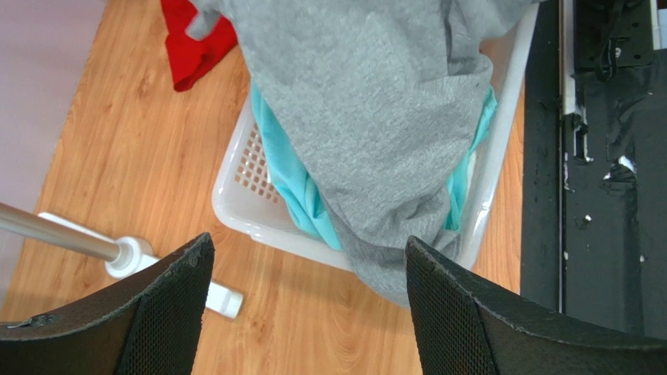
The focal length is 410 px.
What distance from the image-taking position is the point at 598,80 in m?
0.46

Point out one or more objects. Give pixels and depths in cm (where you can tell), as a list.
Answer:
- teal garment (289, 177): 40.3 cm
- t-shirt (366, 86)

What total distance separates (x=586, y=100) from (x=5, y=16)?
785mm

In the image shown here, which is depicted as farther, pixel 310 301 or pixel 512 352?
pixel 310 301

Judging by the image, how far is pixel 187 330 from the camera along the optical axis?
0.384 feet

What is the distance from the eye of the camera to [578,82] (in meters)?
0.47

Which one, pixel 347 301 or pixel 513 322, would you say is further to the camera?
pixel 347 301

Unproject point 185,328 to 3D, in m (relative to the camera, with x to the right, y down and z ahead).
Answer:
(-0.043, 0.041, 0.116)

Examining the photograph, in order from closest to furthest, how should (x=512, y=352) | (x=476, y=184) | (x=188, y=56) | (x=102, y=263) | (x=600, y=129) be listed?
1. (x=512, y=352)
2. (x=476, y=184)
3. (x=600, y=129)
4. (x=102, y=263)
5. (x=188, y=56)

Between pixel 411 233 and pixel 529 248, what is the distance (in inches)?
7.20

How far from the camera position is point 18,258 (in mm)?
612

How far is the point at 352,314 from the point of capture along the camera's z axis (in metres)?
0.45

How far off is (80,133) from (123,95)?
0.10 m

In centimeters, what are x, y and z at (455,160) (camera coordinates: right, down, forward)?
(9.9, -2.2, 34.4)

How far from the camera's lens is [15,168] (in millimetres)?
605

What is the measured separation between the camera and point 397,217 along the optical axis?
0.33 metres

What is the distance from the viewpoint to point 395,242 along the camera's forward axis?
32.7cm

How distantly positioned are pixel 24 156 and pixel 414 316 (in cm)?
70.9
